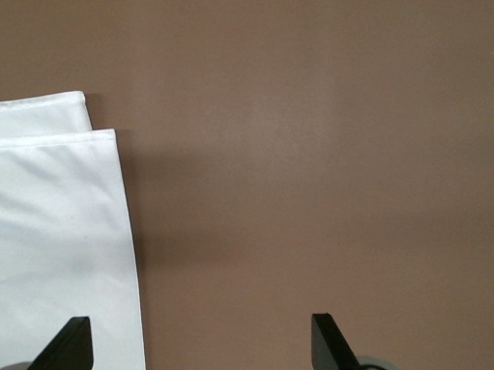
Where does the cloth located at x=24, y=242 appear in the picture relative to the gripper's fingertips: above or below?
above
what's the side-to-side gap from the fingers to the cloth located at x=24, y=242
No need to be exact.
left 7 inches
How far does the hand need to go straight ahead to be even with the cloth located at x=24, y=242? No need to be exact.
8 inches
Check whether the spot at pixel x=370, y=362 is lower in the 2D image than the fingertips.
yes
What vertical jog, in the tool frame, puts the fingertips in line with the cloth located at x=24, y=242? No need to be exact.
down 1 inch
